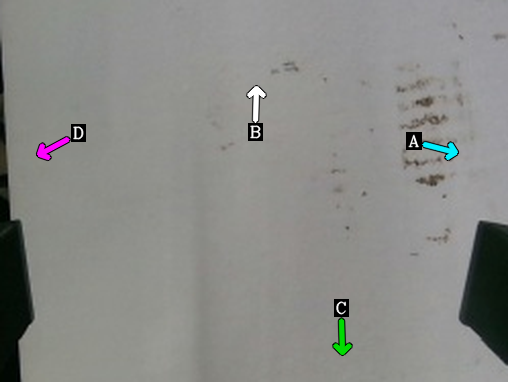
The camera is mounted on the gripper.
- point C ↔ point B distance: 15.5 cm.
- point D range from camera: 23.4 cm.
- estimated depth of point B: 25.5 cm.
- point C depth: 25.0 cm.
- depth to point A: 26.9 cm.
